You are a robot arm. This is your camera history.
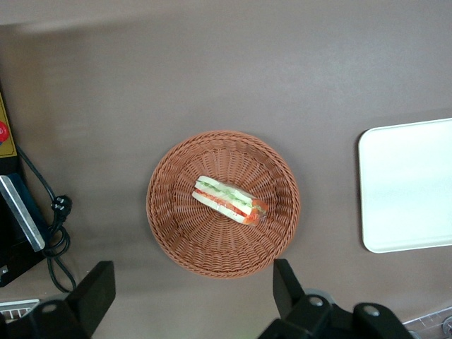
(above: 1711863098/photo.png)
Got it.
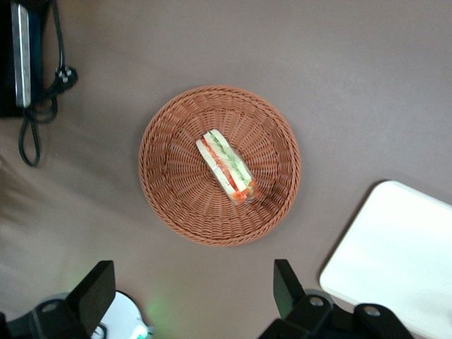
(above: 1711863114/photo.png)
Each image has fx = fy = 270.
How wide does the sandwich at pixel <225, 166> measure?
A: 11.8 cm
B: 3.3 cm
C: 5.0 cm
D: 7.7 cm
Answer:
C
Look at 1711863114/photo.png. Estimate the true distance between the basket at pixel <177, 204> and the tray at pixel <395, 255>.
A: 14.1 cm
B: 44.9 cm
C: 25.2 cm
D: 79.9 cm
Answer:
B
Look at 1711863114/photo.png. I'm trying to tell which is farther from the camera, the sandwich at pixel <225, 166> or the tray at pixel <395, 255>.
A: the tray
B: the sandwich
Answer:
A
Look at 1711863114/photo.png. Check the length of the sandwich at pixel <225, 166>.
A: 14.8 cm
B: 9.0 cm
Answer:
A
